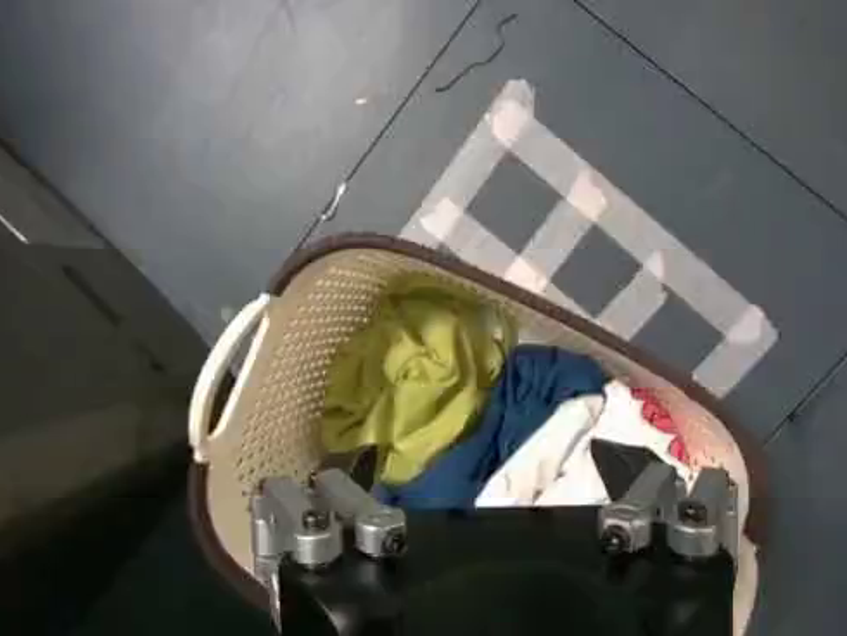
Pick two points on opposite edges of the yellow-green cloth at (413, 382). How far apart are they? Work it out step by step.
Physical size ~ 14.8 cm
Opposite edges: (342, 347), (475, 413)
Size in pixels = sqrt((475 - 342)**2 + (413 - 347)**2) = 148 px
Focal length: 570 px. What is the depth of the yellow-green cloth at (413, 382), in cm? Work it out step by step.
Depth = focal length * physical size / size in pixels = 570 * 14.8 / 148 = 57.0 cm
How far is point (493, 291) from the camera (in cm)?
40.5
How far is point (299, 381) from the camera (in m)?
0.527
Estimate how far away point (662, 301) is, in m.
0.609
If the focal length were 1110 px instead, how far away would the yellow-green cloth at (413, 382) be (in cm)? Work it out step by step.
Depth = focal length * physical size / size in pixels = 1110 * 14.8 / 148 = 111.0 cm
